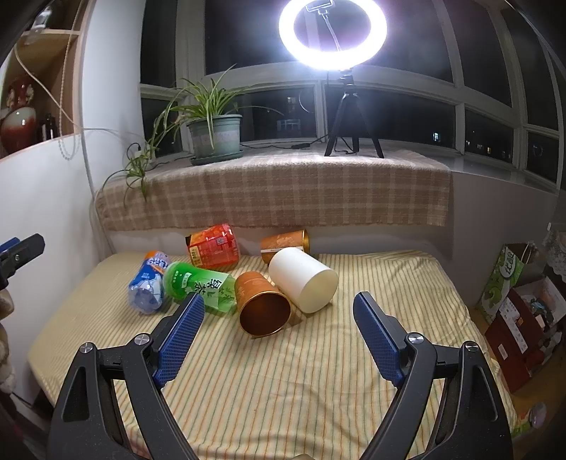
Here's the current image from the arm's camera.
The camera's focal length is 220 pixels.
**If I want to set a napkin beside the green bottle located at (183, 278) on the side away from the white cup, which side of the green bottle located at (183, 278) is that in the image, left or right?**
left

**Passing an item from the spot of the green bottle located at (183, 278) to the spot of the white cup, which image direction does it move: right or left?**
right

